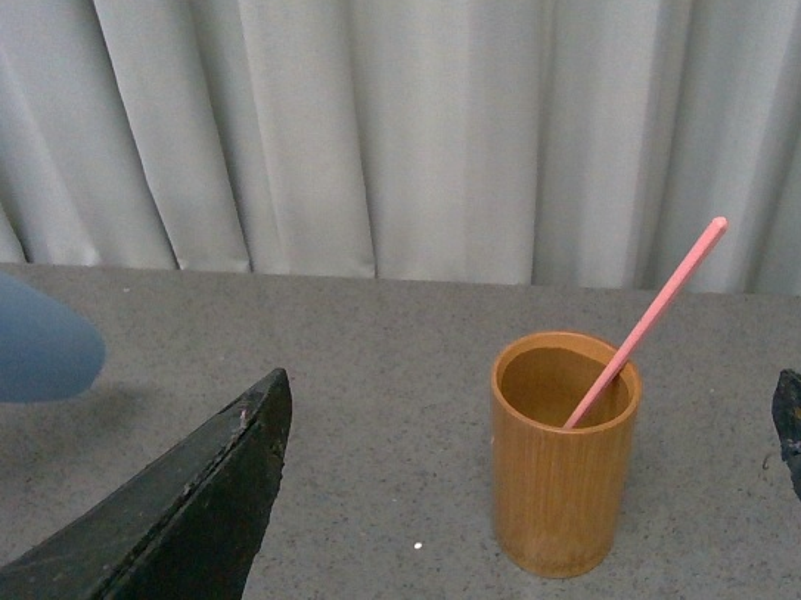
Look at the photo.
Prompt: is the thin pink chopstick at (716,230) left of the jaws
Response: No.

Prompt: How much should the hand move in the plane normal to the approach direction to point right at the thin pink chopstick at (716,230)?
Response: 113 millimeters right / 67 millimeters down.

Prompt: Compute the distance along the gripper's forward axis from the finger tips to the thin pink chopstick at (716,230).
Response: 184 millimeters.

